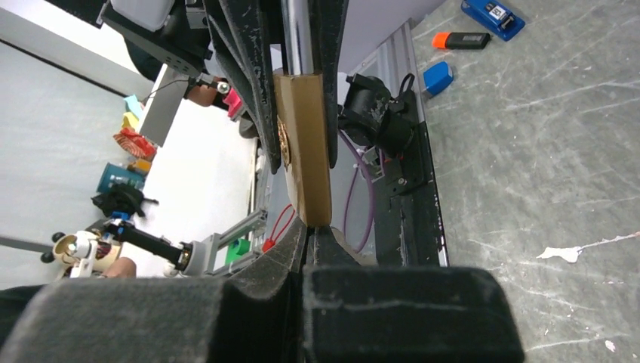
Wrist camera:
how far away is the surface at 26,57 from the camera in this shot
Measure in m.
The surface at 26,57 sits about 2.68 m away.
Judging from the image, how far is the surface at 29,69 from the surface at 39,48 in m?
Straight line: 0.20 m.
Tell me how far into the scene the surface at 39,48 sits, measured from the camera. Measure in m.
2.69 m, roughly.
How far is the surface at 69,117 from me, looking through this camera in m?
Roughly 2.66 m.
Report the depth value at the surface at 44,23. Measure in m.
Around 2.55 m.
